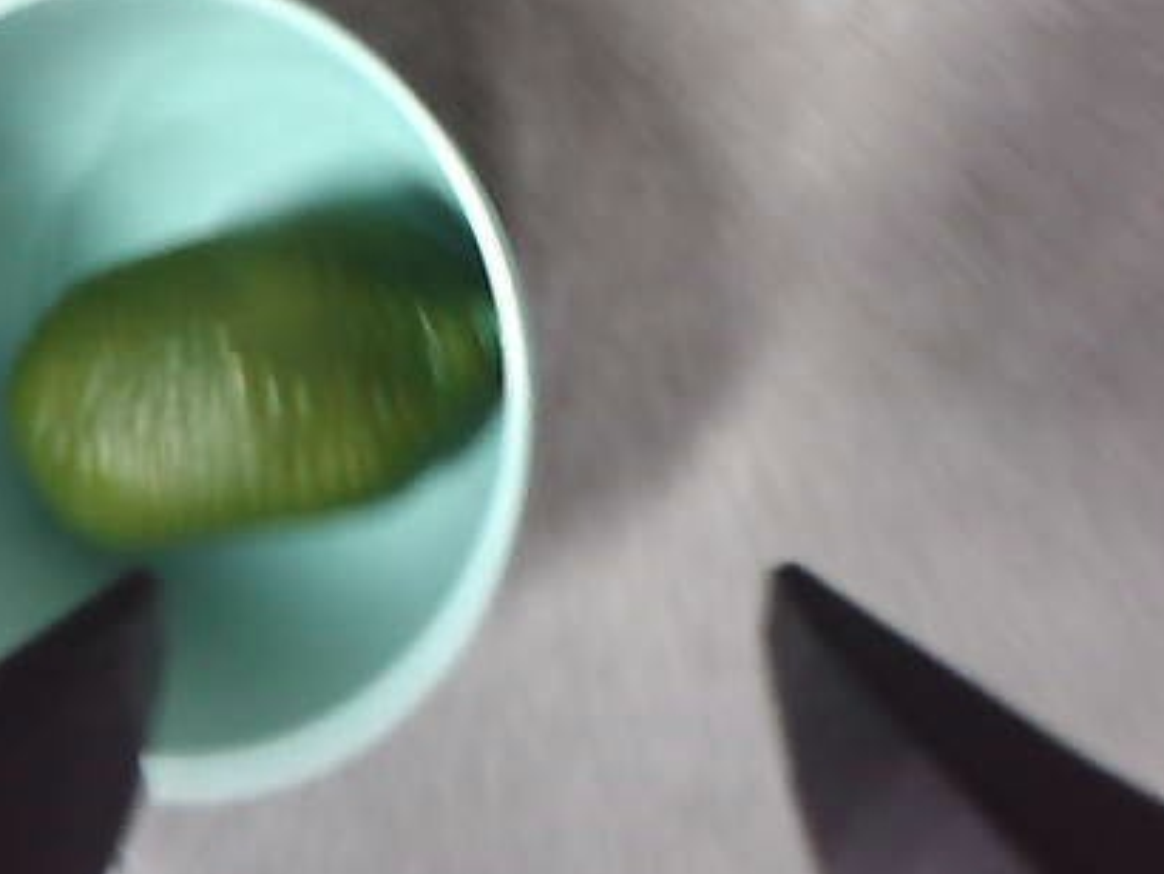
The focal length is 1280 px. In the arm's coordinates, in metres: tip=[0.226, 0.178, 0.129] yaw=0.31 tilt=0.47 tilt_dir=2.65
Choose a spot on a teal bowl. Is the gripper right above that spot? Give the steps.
Teal bowl: at (106, 114)
Where the gripper would land: (658, 453)
Offset right in the image ~ -0.091 m
Offset up in the image ~ 0.057 m
Image right, in the arm's axes = (cos(yaw), sin(yaw)) = (cos(0.31), sin(0.31)) = (0.952, 0.305)
Image up, in the arm's axes = (-sin(yaw), cos(yaw)) = (-0.305, 0.952)
Move = offset right * image right + offset up * image up = -0.091 * (0.952, 0.305) + 0.057 * (-0.305, 0.952) = (-0.104, 0.027) m
Goal = tip + move = (0.226, 0.178) + (-0.104, 0.027) = (0.122, 0.205) m
Distance to move = sqrt((-0.104)**2 + 0.027**2) = 0.107 m
Lined up (within 0.02 m)? 0.107 >= 0.02, so no
